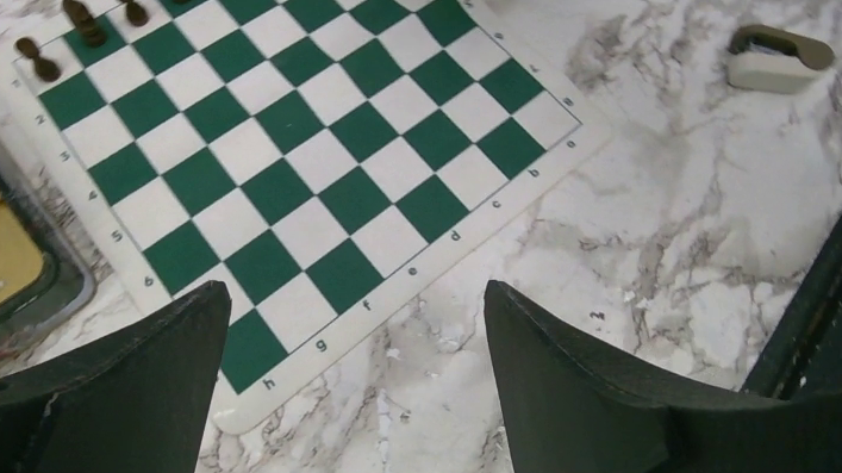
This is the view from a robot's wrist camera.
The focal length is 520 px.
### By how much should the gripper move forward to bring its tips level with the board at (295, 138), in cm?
19.8 cm

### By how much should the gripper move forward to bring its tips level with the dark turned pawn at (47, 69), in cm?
24.0 cm

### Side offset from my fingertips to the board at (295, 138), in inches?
Left by 2.0 in

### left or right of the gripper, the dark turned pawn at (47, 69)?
Left

